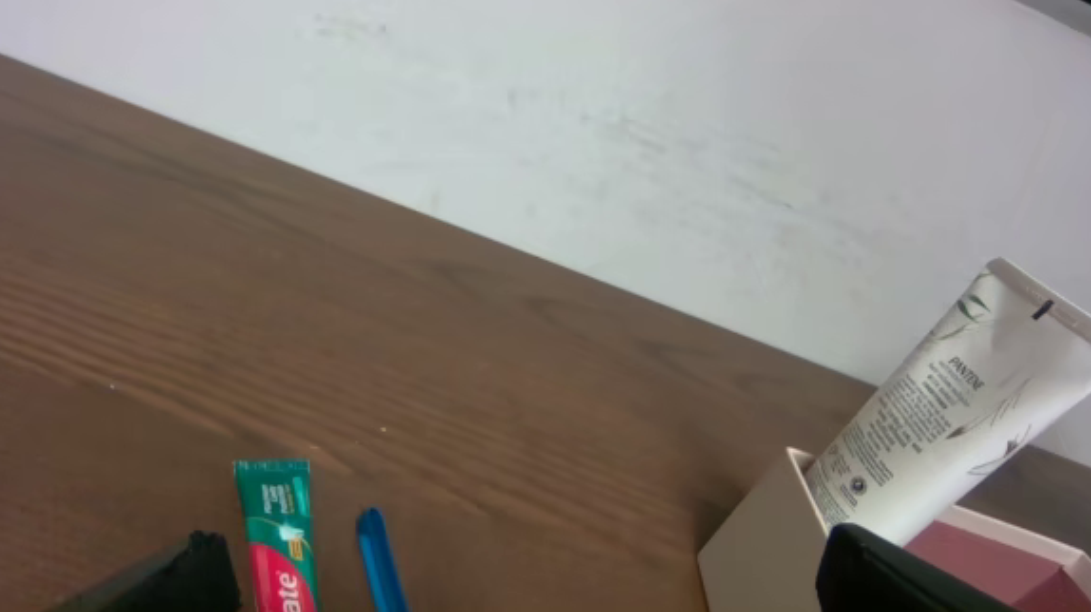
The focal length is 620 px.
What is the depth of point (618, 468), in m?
0.402
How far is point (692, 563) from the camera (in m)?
0.357
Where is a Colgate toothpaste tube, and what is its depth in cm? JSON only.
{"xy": [272, 481], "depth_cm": 28.3}
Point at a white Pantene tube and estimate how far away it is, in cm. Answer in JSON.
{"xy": [1015, 356], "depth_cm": 24.0}
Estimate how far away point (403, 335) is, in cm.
43.4
